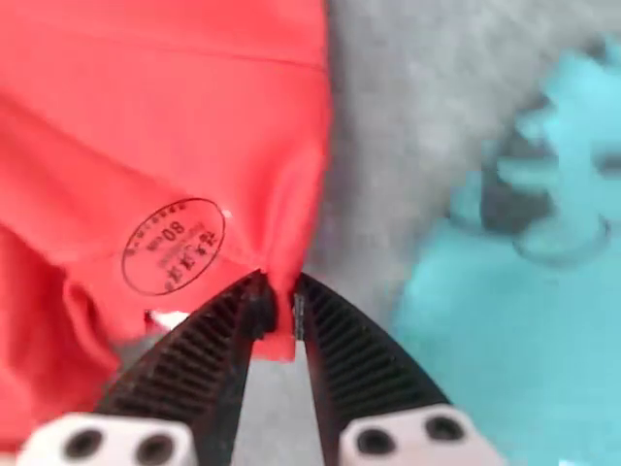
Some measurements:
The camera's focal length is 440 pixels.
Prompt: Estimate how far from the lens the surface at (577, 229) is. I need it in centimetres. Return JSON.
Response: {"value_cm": 13.7}

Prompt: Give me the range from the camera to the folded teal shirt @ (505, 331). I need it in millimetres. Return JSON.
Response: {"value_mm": 158}

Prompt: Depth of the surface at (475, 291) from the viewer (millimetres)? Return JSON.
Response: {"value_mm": 154}

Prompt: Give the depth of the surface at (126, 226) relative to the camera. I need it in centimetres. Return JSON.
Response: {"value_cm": 15.9}

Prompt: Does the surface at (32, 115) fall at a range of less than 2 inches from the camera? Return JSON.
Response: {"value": false}

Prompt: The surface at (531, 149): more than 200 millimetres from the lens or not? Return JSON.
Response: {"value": false}

